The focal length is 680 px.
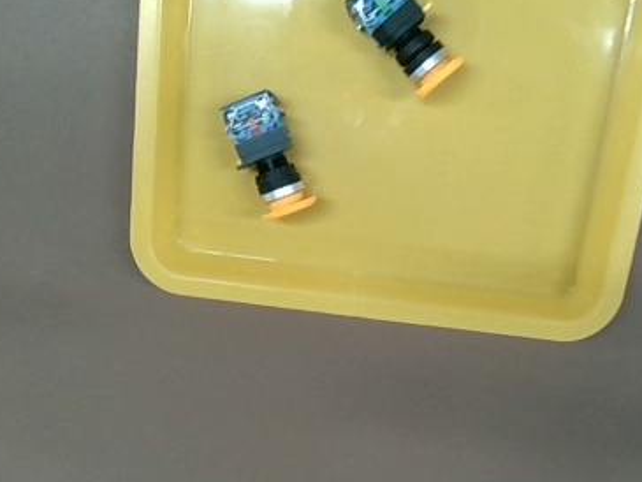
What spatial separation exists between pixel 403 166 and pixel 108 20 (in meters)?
0.218

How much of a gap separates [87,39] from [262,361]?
0.252 m

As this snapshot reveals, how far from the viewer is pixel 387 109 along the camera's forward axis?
0.459 m

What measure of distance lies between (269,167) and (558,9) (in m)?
0.212

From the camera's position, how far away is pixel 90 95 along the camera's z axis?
470 millimetres

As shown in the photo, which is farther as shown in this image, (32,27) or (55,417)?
(55,417)

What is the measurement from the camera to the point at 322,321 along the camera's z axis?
49.0cm

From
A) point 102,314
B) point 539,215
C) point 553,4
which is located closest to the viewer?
point 553,4

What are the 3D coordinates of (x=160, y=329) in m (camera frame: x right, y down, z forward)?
(-0.117, 0.065, 0.500)

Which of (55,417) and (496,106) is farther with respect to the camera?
(55,417)

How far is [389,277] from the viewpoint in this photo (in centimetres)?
48.2

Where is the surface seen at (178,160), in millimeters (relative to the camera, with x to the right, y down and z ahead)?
(-97, -54, 474)

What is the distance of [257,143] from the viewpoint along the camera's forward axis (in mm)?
438

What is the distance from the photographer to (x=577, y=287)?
47.1cm

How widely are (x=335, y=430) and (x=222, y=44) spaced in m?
0.286

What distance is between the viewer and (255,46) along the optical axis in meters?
0.457

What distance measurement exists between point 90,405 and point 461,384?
28.0 centimetres

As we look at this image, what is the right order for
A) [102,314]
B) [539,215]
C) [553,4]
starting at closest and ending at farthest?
[553,4] → [539,215] → [102,314]

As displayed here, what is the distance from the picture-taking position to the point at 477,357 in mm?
488

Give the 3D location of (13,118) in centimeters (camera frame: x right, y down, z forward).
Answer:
(-21.1, -8.3, 47.6)

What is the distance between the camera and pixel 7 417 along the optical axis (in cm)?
52.2

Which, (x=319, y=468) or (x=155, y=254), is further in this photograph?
(x=319, y=468)

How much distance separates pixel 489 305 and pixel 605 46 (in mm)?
186
